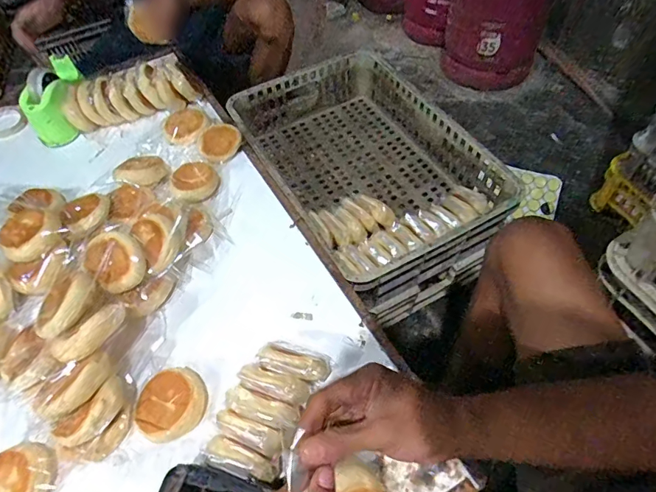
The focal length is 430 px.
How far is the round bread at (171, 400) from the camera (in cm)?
61.1
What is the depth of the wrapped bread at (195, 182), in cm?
85.2
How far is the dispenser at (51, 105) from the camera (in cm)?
99.1
